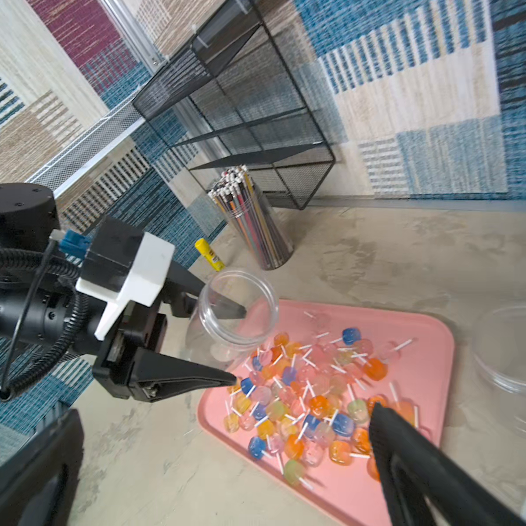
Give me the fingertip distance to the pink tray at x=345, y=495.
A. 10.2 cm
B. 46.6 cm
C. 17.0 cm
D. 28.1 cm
D
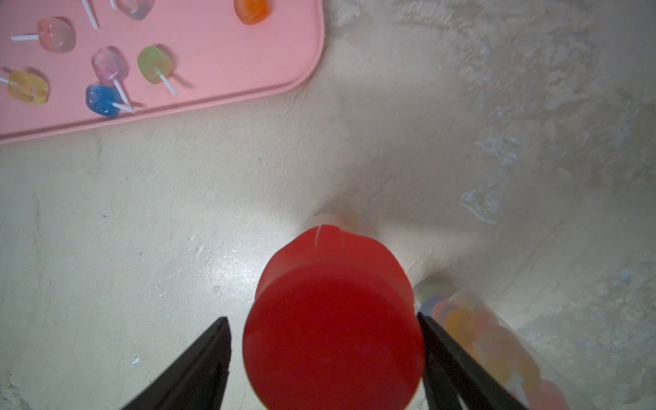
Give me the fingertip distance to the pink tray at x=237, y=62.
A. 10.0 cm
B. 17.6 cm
B
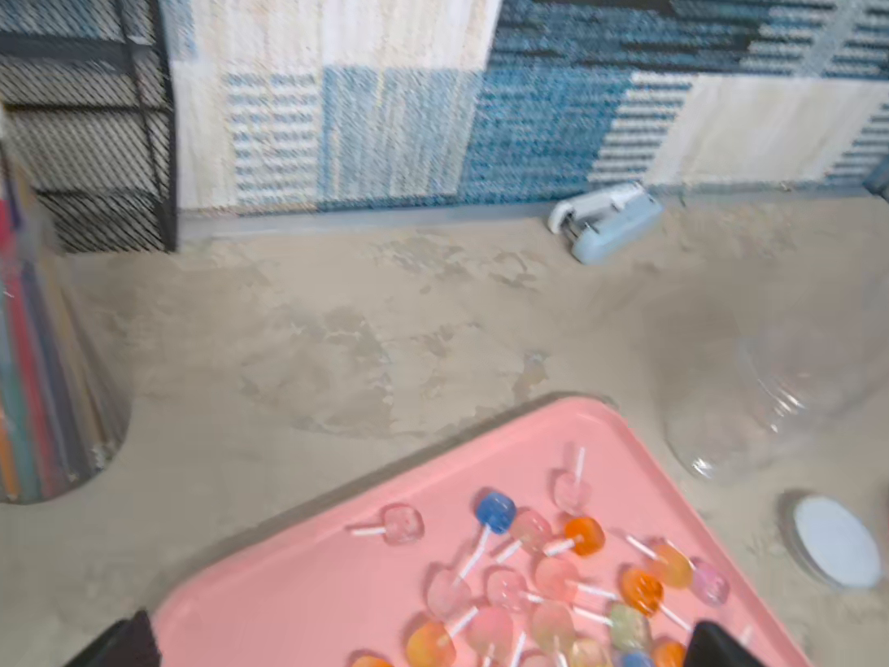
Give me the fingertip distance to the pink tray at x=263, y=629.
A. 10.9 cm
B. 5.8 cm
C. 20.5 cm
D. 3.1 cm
C
